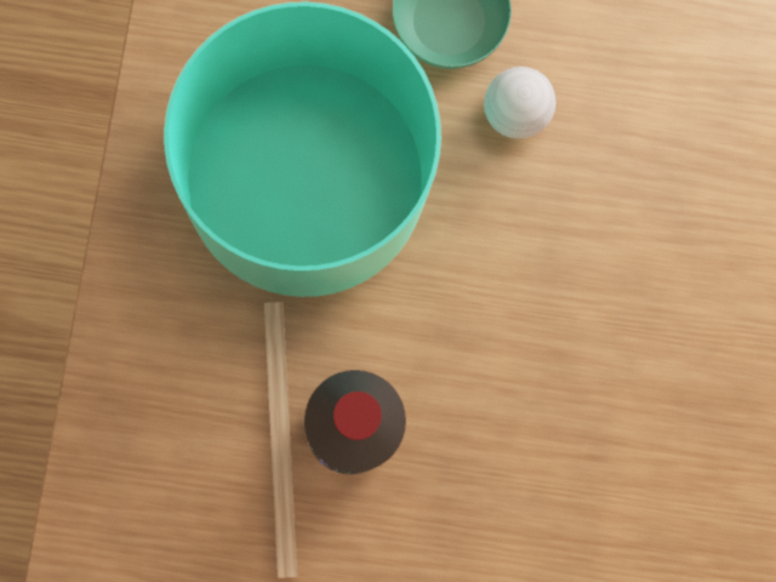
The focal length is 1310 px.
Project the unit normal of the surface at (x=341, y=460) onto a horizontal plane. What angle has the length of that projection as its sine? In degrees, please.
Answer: 63
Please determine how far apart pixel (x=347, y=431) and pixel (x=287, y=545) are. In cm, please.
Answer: 22
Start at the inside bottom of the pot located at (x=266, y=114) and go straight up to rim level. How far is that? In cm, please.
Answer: 13
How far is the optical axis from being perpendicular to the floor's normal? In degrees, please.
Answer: 81
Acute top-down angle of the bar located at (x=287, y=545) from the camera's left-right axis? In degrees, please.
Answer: 86
